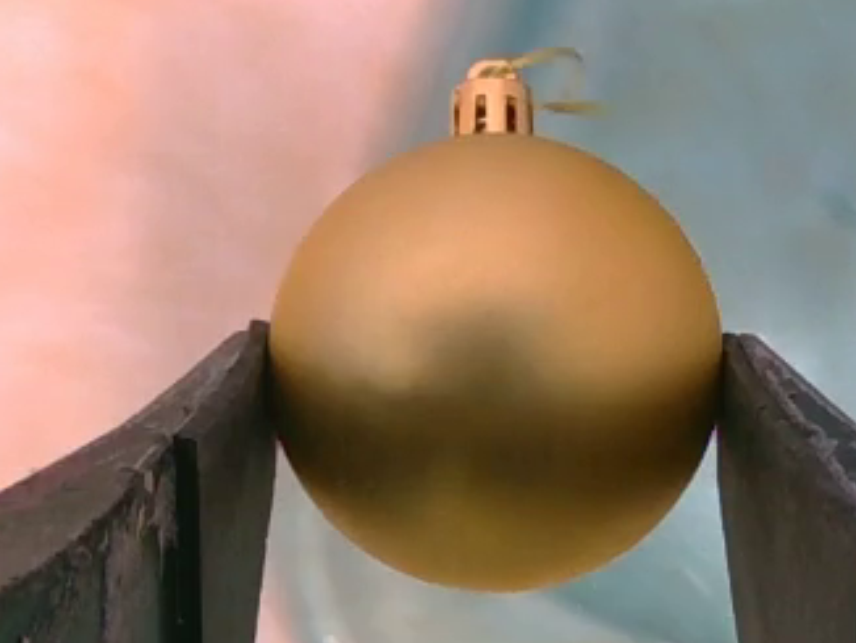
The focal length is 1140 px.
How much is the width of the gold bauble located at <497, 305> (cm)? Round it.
5
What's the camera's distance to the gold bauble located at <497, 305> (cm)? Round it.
13
